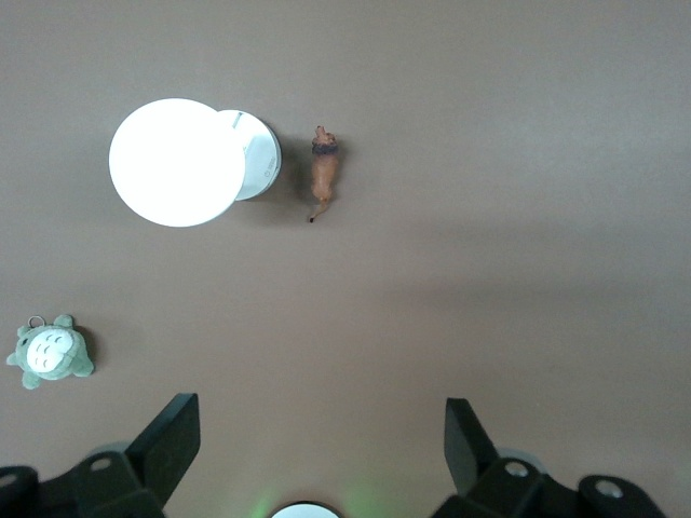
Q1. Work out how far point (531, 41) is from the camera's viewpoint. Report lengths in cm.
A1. 55.9

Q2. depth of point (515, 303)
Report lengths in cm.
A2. 63.7

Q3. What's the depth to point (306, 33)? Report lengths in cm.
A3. 55.4

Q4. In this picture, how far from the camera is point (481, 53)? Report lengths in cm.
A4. 56.2

